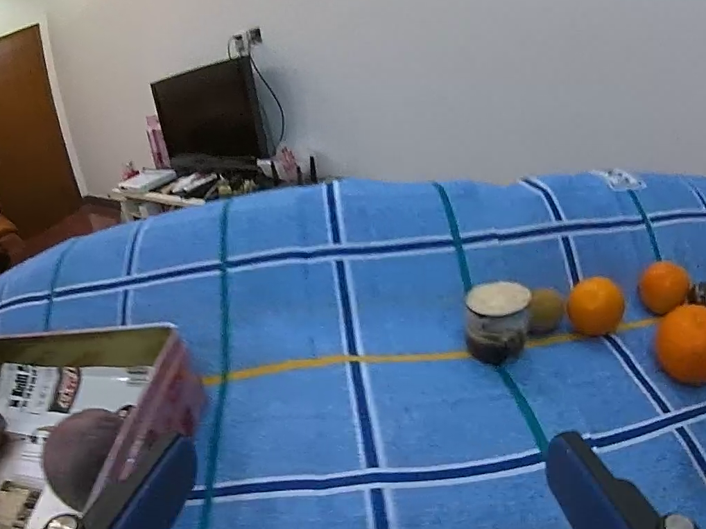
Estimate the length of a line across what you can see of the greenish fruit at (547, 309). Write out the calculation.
Real size ~ 2.7 cm
Endpoints: (547, 288), (547, 333)
Size in the image = 333 - 288 = 45 px
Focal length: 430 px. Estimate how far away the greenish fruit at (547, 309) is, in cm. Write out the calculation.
Distance = focal length * real size / size in the image = 430 * 2.7 / 45 = 25.8 cm
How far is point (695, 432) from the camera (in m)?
0.165
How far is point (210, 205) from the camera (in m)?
0.304
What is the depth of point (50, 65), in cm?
269.7
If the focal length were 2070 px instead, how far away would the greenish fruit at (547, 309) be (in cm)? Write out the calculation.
Distance = focal length * real size / size in the image = 2070 * 2.7 / 45 = 124.2 cm
